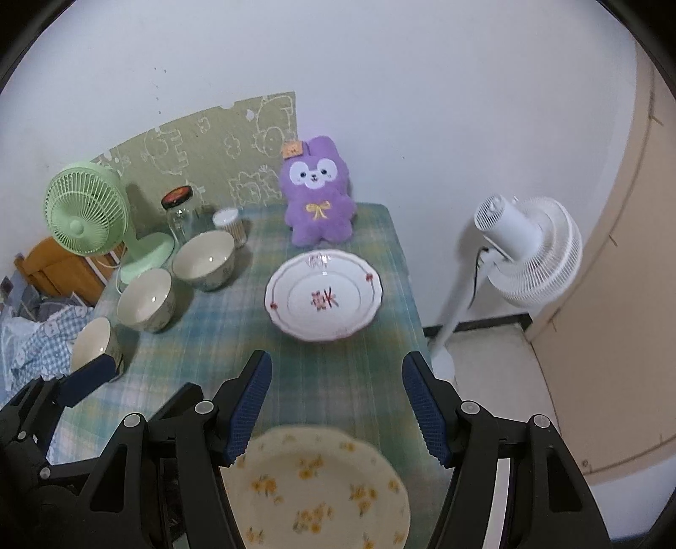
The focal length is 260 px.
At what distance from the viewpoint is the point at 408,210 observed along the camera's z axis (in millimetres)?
628

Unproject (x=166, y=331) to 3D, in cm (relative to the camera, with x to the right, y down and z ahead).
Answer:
(-29.8, 7.5, 38.4)

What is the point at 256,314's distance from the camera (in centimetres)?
40.1

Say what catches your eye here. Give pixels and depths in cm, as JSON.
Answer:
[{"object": "red-patterned plate", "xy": [325, 295], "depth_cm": 41.2}]

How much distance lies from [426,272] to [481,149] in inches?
16.86

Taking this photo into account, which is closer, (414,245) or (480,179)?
(480,179)

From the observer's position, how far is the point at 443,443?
6.6 centimetres

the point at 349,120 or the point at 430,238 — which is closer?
the point at 349,120

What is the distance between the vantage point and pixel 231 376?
0.332 metres

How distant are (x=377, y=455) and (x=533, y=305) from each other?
49.0 cm

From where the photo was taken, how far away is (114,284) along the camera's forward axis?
473mm

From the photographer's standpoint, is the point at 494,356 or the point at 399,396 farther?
the point at 494,356

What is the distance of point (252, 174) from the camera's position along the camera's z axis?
0.528 metres

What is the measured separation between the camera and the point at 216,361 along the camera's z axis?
347 millimetres

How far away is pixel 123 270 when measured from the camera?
0.476m

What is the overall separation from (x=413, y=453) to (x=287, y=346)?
0.734 ft

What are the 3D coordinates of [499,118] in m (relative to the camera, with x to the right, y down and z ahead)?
(0.381, -0.397, 0.419)

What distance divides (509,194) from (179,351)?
853 millimetres
